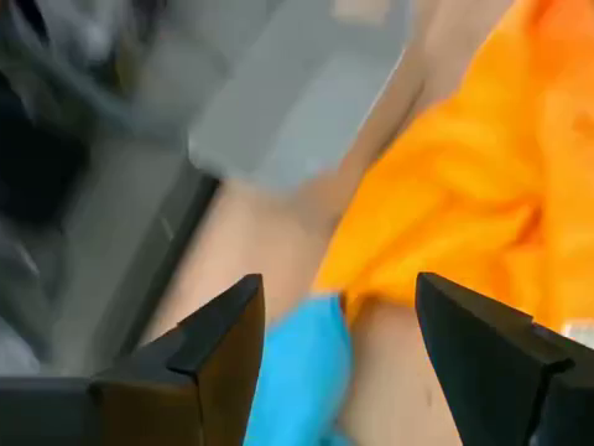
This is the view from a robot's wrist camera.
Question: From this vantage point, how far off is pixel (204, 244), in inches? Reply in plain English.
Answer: The camera sees pixel (204, 244) at a depth of 16.0 inches.

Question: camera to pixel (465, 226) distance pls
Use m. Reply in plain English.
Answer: From the viewpoint of this photo, pixel (465, 226) is 0.275 metres away.

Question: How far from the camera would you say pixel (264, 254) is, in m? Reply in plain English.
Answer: Pixel (264, 254) appears at a camera distance of 0.368 metres.

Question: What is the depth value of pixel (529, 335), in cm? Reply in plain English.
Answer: The distance from the camera to pixel (529, 335) is 6.8 centimetres.

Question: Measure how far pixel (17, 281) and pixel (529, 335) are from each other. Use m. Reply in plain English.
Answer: The distance from pixel (17, 281) to pixel (529, 335) is 2.525 metres.

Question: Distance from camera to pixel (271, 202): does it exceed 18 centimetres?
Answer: yes

